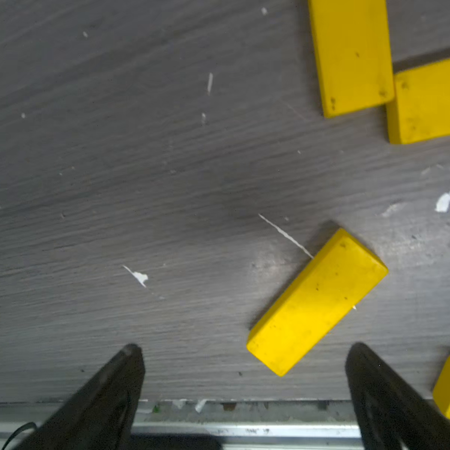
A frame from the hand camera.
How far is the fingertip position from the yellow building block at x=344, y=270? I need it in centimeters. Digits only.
7.0

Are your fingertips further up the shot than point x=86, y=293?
no

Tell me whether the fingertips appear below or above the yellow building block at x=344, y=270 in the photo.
below

